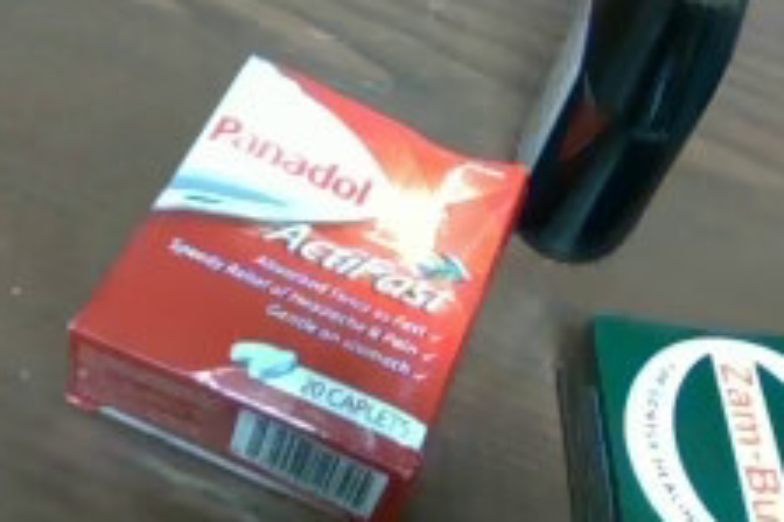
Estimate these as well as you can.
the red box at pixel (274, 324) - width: 69 millimeters
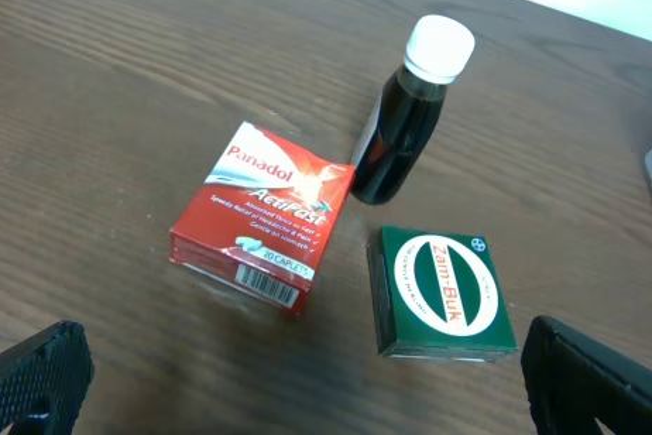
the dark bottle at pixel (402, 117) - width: 33 millimeters
